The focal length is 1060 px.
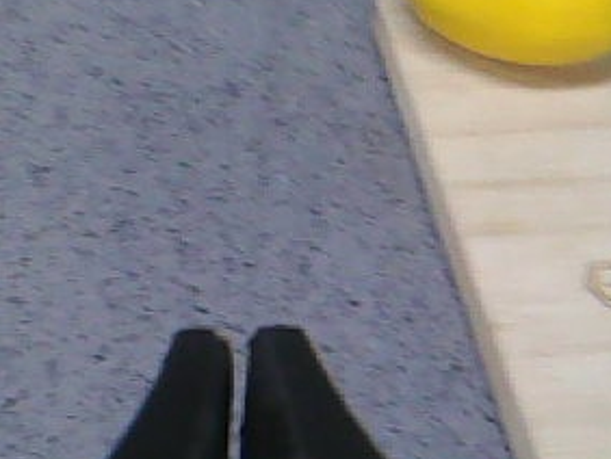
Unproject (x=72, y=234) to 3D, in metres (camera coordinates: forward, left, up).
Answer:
(0.333, 0.073, -0.002)

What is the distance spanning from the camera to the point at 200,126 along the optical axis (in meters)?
0.37

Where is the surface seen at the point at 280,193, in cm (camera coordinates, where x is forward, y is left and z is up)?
(35.1, 0.8, 1.2)

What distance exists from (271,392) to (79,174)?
0.26 metres

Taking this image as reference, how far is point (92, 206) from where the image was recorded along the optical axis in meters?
0.34

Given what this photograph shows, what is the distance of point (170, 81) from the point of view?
37.9cm

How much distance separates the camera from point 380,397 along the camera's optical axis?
0.31 metres

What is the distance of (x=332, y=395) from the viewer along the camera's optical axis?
9.8cm

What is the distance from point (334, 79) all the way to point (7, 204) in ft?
0.41

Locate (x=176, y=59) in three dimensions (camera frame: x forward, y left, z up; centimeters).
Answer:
(38.6, 4.7, 6.2)

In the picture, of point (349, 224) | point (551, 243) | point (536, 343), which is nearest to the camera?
point (536, 343)

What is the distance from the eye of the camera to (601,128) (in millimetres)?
354

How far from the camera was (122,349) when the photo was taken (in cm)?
30.9

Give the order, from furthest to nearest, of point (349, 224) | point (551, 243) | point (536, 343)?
1. point (349, 224)
2. point (551, 243)
3. point (536, 343)

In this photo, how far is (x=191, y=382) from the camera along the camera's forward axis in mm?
101

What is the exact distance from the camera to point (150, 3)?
0.41 m

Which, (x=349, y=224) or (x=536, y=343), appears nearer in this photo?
(x=536, y=343)

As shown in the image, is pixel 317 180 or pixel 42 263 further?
pixel 317 180

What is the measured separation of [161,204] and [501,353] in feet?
0.38

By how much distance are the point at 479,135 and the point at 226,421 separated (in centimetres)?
26.4

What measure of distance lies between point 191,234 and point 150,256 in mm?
15

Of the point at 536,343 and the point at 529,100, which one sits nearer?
the point at 536,343

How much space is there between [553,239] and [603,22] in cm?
7.0
